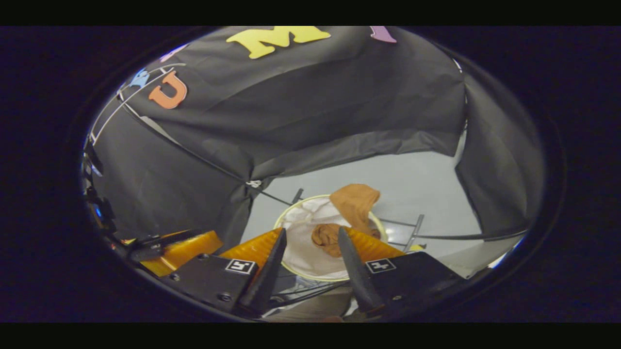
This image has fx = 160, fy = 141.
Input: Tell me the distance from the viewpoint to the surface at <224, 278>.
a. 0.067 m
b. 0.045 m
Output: a. 0.067 m
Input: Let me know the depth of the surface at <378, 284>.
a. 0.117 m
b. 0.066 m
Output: b. 0.066 m
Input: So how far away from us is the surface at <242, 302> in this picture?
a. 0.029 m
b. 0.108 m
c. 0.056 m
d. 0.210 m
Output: c. 0.056 m
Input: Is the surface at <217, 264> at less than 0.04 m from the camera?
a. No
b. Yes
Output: a. No
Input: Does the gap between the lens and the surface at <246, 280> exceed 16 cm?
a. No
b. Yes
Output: a. No
